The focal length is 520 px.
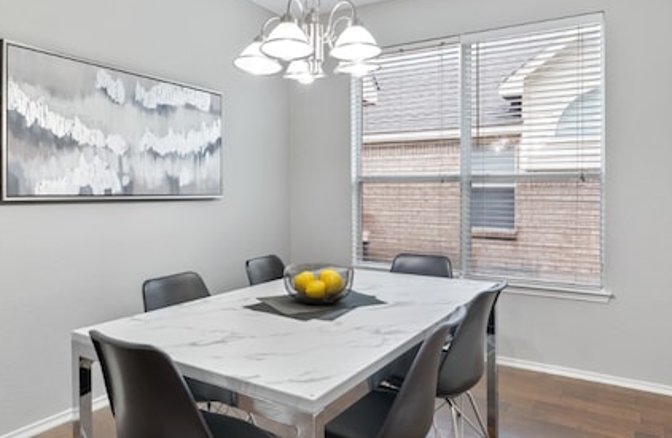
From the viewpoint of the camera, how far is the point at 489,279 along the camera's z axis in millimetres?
3764

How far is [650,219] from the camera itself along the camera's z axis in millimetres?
3258

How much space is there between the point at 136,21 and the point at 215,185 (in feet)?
3.88

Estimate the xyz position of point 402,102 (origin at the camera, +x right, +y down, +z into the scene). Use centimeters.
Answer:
(51, -91, 404)

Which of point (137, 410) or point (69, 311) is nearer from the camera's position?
point (137, 410)

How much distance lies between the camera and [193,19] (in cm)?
344

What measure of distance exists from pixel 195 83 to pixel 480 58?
202 centimetres

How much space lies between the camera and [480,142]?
3743mm

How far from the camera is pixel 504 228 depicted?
12.1 feet

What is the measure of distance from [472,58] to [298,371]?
120 inches

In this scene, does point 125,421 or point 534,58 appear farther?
point 534,58

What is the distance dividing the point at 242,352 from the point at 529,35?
3039mm

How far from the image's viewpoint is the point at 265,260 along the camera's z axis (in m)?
3.02

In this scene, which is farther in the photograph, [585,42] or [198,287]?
[585,42]

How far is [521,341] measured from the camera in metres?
3.67

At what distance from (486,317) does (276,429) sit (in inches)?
52.3

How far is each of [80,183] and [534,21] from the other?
3.04m

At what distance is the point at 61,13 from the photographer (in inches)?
103

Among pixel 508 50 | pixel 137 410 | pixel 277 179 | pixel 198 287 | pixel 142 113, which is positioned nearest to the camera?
pixel 137 410

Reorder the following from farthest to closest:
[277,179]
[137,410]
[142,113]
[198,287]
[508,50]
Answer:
[277,179], [508,50], [142,113], [198,287], [137,410]

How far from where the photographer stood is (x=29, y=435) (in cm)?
255

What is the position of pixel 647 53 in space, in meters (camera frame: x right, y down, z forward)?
(1.88, -1.01, 3.20)

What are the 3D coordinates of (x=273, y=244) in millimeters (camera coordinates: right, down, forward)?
(-533, 209, 4310)
